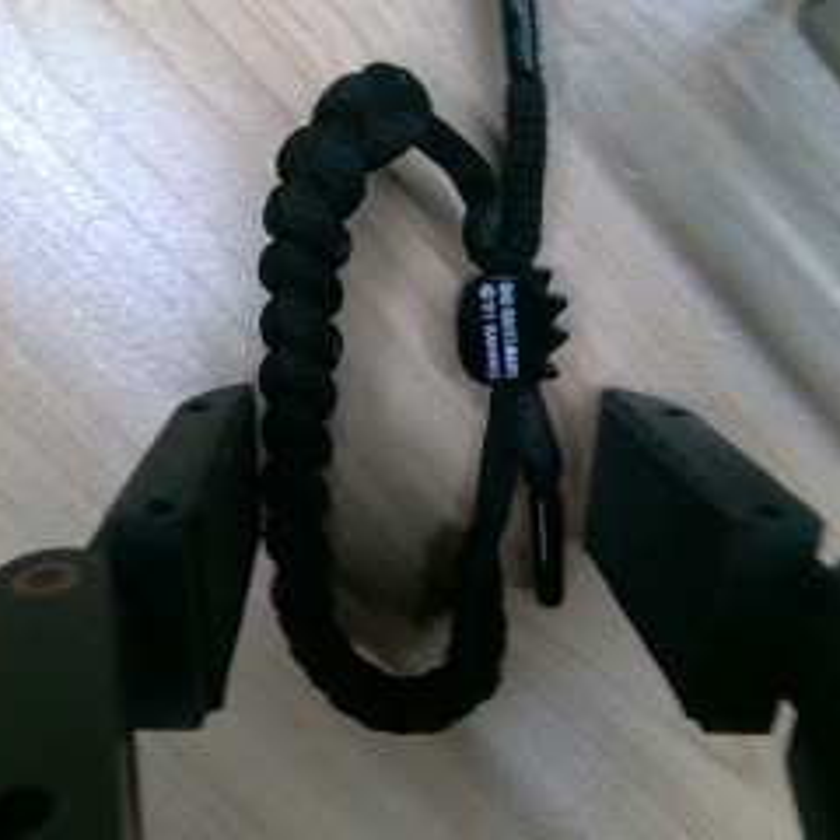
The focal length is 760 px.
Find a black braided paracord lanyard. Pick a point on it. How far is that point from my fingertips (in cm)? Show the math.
Where the fingertips would meet: pixel (422, 464), depth ~ 11.2 cm
Black braided paracord lanyard: pixel (376, 120), depth ~ 7.3 cm
Forward = object depth - fingertip depth = 7.3 - 11.2 = -3.9 cm
Right of the fingertips ~ -0.8 cm
Down from the fingertips ~ -3.5 cm
Straight-line distance = sqrt(forward**2 + right**2 + down**2) = sqrt((-3.9)**2 + (-0.8)**2 + (-3.5)**2) = 5.3 cm
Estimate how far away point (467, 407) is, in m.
0.105
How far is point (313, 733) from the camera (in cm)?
12.1
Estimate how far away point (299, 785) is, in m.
0.124
